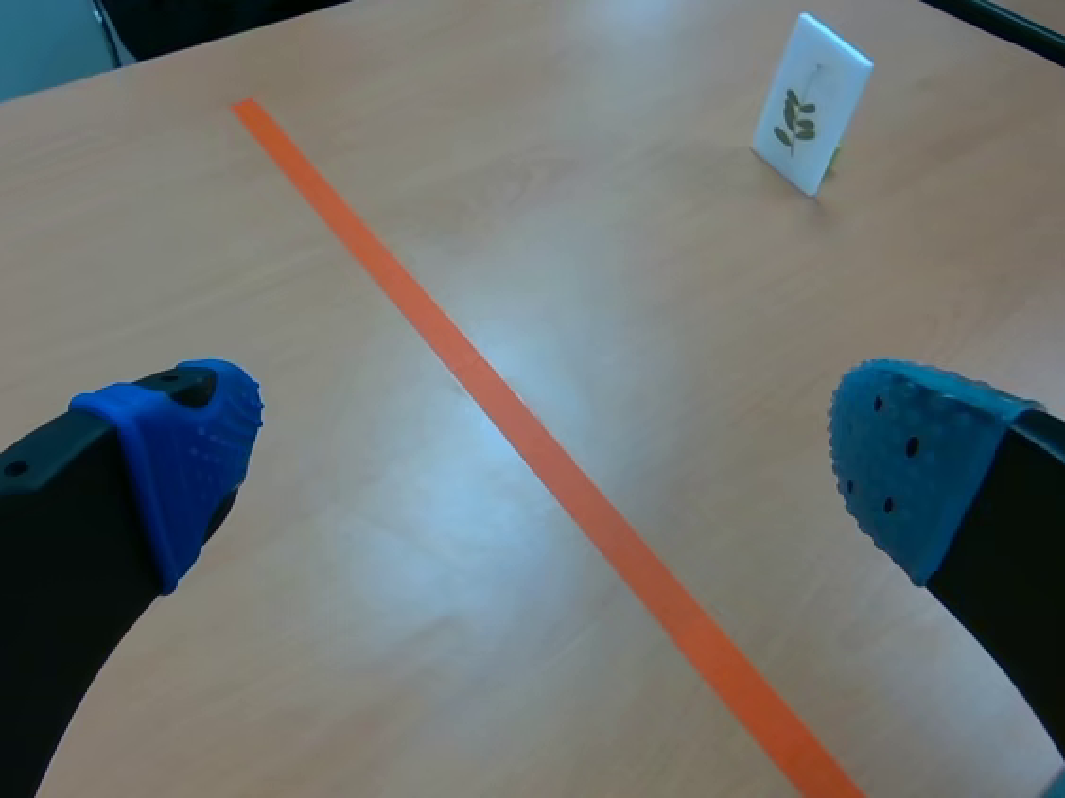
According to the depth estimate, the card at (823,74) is 45 cm from the camera.
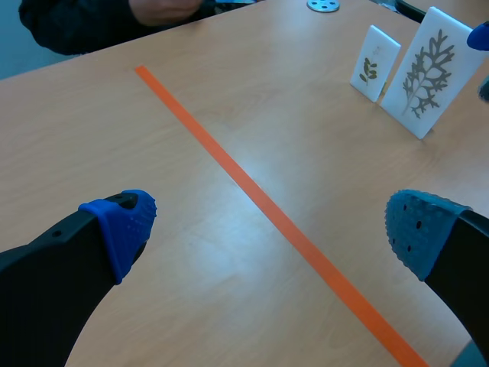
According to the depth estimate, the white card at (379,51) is 44 cm from the camera.
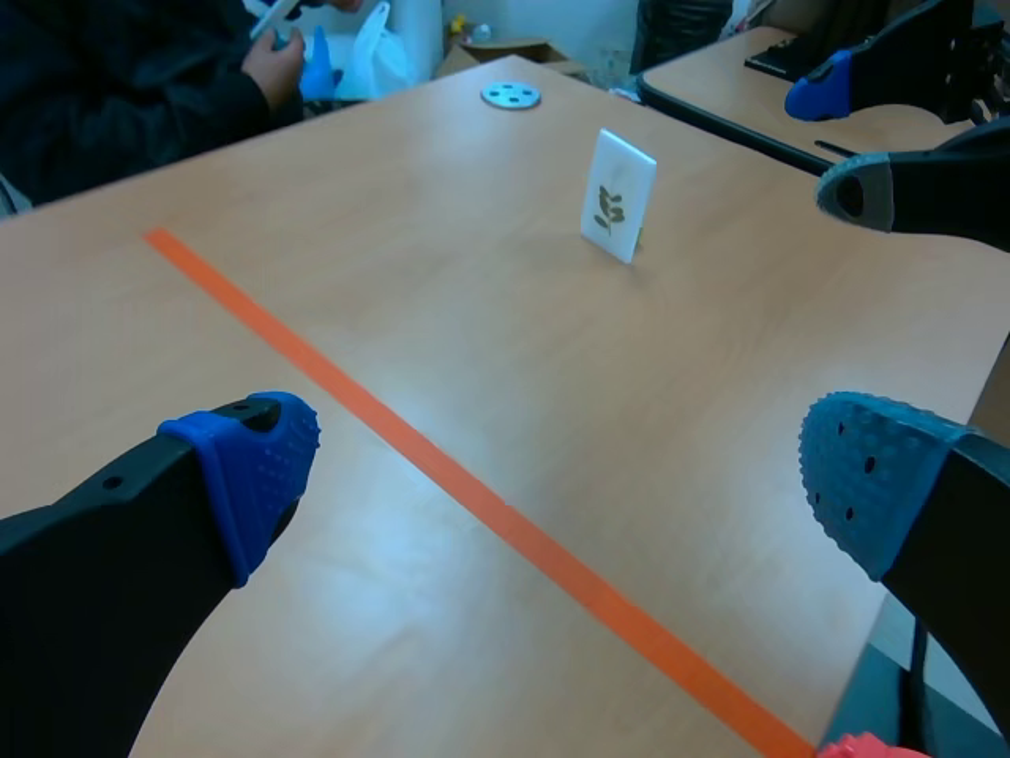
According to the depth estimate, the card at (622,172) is 50 cm from the camera.
